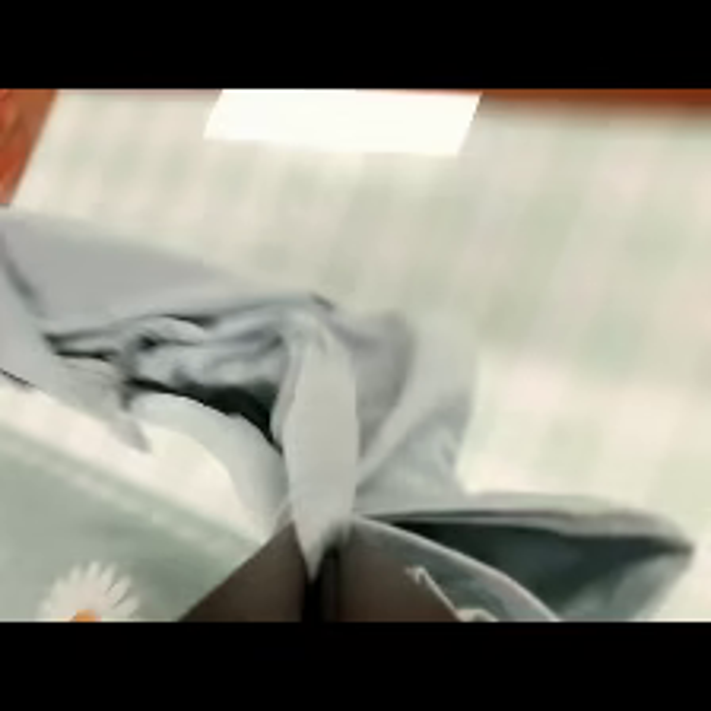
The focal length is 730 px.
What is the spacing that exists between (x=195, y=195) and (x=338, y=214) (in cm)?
16.4

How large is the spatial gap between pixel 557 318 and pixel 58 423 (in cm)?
47.5

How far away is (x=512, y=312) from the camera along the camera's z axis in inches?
21.33

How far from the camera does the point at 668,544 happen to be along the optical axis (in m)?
0.450

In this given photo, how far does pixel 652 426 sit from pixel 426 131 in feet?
0.985

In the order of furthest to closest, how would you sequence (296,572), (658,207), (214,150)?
1. (214,150)
2. (658,207)
3. (296,572)

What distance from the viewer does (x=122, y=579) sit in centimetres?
62.9

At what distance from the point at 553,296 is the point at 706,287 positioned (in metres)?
0.096

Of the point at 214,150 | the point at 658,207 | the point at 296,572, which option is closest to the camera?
the point at 296,572

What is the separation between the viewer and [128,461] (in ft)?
2.187

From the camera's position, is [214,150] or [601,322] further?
[214,150]

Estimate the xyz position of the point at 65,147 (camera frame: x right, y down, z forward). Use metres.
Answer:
(-0.276, -0.280, 0.825)

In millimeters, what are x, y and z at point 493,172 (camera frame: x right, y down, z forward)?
(145, -174, 571)

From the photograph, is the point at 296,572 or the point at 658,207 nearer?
the point at 296,572

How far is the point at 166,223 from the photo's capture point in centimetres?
72.1

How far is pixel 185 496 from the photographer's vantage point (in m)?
0.627

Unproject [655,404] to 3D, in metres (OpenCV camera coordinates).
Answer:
(0.230, 0.006, 0.485)

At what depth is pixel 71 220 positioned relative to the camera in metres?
0.788

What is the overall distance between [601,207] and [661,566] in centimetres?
25.3

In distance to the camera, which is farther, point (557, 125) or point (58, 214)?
point (58, 214)

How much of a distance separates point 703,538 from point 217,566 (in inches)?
13.74

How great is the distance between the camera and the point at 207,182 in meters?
0.709

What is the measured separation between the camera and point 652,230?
19.93 inches
